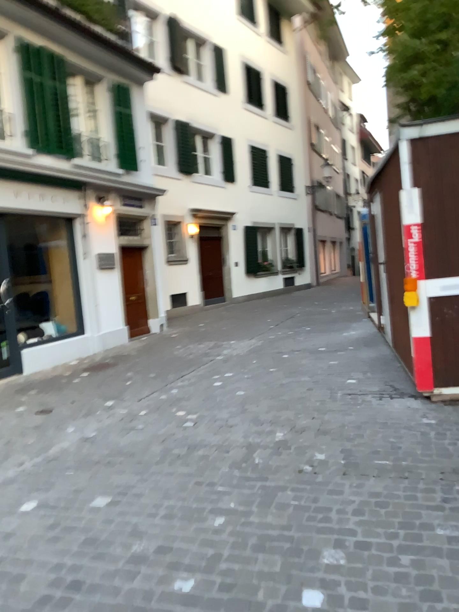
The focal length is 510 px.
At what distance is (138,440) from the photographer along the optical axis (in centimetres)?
425

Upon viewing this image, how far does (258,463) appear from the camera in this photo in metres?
3.49

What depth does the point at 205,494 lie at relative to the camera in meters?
3.12

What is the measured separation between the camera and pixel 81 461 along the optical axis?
12.8 ft

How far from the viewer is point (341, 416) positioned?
4.31m

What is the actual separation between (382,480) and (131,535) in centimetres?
149

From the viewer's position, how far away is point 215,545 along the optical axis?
255 cm

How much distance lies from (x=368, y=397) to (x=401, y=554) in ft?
8.35

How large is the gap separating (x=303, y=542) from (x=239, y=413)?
2.25 m

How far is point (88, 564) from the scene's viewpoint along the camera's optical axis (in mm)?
2508

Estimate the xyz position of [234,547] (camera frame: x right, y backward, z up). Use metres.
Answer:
(0.03, -2.51, -1.23)

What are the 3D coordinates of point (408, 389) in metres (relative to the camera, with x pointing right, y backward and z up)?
(1.72, -4.83, -0.86)

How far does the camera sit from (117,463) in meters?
3.78

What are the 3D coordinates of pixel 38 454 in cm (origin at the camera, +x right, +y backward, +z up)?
(-156, -417, -127)

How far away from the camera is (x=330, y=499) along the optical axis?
2879 mm
